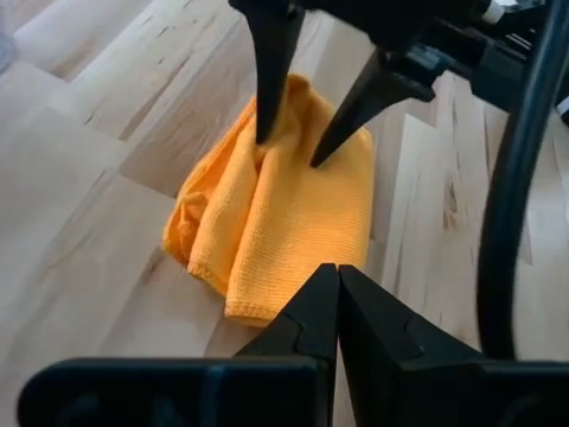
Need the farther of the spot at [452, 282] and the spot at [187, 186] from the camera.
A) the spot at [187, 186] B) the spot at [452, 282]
B
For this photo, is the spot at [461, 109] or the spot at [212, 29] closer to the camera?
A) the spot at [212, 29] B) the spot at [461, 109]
A
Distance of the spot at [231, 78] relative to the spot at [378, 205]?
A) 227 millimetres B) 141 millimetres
B
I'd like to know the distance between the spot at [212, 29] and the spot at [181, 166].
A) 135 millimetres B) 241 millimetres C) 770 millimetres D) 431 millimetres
A
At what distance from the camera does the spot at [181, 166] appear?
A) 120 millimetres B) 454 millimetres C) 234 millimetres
C
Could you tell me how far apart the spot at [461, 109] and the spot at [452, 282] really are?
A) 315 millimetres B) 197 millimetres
B
